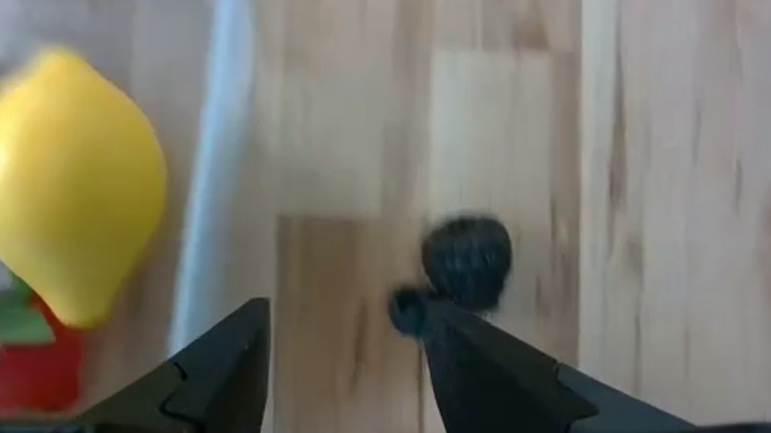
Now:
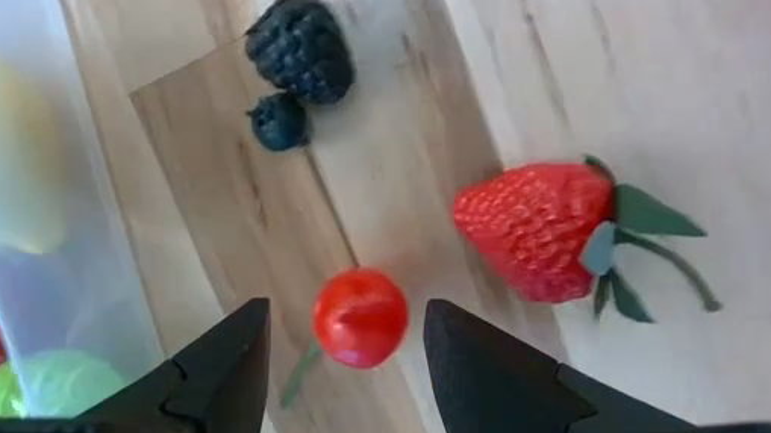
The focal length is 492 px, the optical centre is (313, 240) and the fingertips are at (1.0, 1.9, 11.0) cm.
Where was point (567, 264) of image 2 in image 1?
out of view
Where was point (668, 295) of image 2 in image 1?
out of view
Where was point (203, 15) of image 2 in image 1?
[380, 181]
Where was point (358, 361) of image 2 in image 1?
out of view
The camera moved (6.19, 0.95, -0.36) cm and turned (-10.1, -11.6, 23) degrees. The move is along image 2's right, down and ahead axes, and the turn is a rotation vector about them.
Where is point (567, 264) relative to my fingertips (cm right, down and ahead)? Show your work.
Match in image 1: out of view, so can't triangulate
Estimated depth ≈ 9.8 cm
Right of the camera = (x - centre x) × depth / focal length = (567 - 313) × 9.8 / 492 = 5.1 cm
Down from the camera = (y - centre y) × depth / focal length = (264 - 240) × 9.8 / 492 = 0.5 cm
Offset = (right, down, depth) - fingertips = (5.1, 0.5, 9.8) - (1.0, 1.9, 11.0) = (4.1, -1.4, -1.2) cm
Would closing now pinch that exact spot? maybe
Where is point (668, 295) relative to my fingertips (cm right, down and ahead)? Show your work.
Match in image 1: out of view, so can't triangulate
Estimated depth ≈ 12.2 cm
Right of the camera = (x - centre x) × depth / focal length = (668 - 313) × 12.2 / 492 = 8.8 cm
Down from the camera = (y - centre y) × depth / focal length = (295 - 240) × 12.2 / 492 = 1.4 cm
Offset = (right, down, depth) - fingertips = (8.8, 1.4, 12.2) - (1.0, 1.9, 11.0) = (7.8, -0.5, 1.2) cm
Would closing now pinch that exact spot? no
